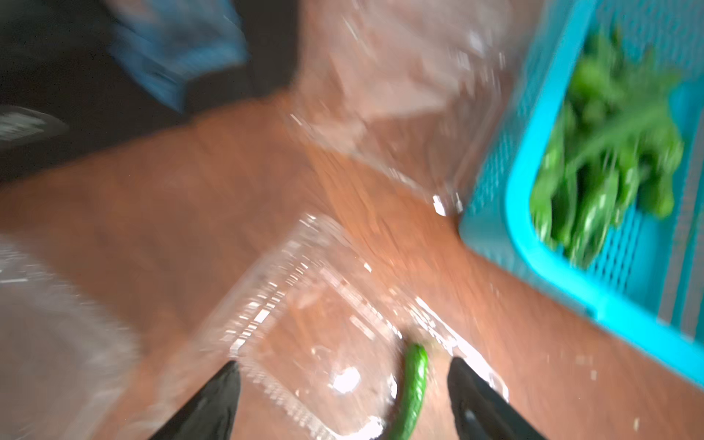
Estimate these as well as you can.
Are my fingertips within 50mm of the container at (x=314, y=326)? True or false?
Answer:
False.
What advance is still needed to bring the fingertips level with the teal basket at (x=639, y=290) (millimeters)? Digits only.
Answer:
121
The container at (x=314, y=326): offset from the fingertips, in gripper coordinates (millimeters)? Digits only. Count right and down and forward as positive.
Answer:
(-27, +66, +75)
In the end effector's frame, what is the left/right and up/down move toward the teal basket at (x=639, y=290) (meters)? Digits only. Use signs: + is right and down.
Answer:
(+0.281, +0.073)
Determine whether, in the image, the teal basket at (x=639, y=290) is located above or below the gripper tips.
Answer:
Above.
